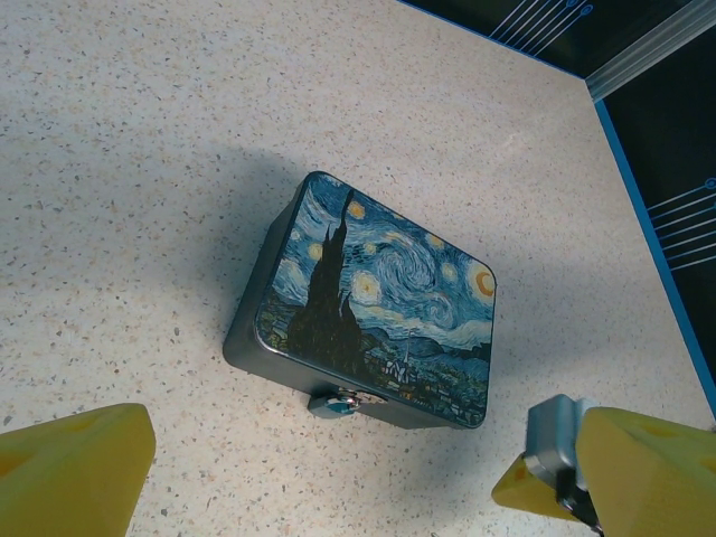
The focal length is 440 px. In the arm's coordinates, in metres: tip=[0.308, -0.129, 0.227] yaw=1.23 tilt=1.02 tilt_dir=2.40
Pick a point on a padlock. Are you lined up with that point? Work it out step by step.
Padlock: at (337, 404)
Where the gripper would land if lowered straight down: (174, 450)
Gap right in the image ≈ 0.096 m
Gap up in the image ≈ 0.032 m
Image right, in the arm's axes = (cos(yaw), sin(yaw)) = (cos(1.23), sin(1.23)) = (0.334, 0.942)
Image up, in the arm's axes = (-sin(yaw), cos(yaw)) = (-0.942, 0.334)
Move = gap right · image right + gap up · image up = 0.096 · (0.334, 0.942) + 0.032 · (-0.942, 0.334) = (0.002, 0.101) m
Goal = tip + move = (0.308, -0.129) + (0.002, 0.101) = (0.310, -0.028) m
Length of the move = √(0.002² + 0.101²) = 0.101 m
Lined up (within 0.02 m)? 0.101 ≥ 0.02, so no
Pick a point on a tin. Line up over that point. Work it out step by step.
Tin: at (375, 303)
Where the gripper would land if lowered straight down: (174, 450)
Gap right in the image ≈ 0.095 m
Gap up in the image ≈ 0.089 m
Image right, in the arm's axes = (cos(yaw), sin(yaw)) = (cos(1.23), sin(1.23)) = (0.334, 0.942)
Image up, in the arm's axes = (-sin(yaw), cos(yaw)) = (-0.942, 0.334)
Move = gap right · image right + gap up · image up = 0.095 · (0.334, 0.942) + 0.089 · (-0.942, 0.334) = (-0.052, 0.119) m
Goal = tip + move = (0.308, -0.129) + (-0.052, 0.119) = (0.256, -0.010) m
Length of the move = √((-0.052)² + 0.119²) = 0.130 m
Lined up to begin with (within 0.02 m)? 0.130 ≥ 0.02, so no
